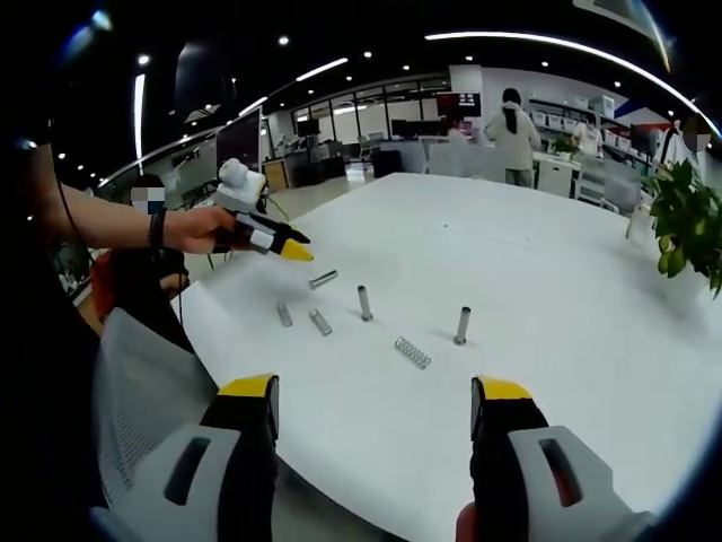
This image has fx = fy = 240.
whether pixel (362, 113) is farther from the viewer than pixel (297, 335)
True or false? Answer: true
Is the distance from the camera to pixel (334, 183) greater than the distance to pixel (552, 366)? True or false? Answer: true
What's the camera's distance to pixel (368, 386) in mm? No need to be exact. Reply in plain English. Answer: It's roughly 260 mm from the lens.
distance from camera to pixel (304, 139) in mm? No need to be exact. Reply in plain English. Answer: Close to 4887 mm.
What distance separates pixel (399, 192) from the camera in mm? No need to be exact. Reply in plain English. Answer: Maybe 891 mm.
If I drew a straight line from pixel (552, 366) to pixel (304, 139), how long would it be in mm? No need to be exact. Reply in plain English. Answer: Around 6032 mm, point to point.
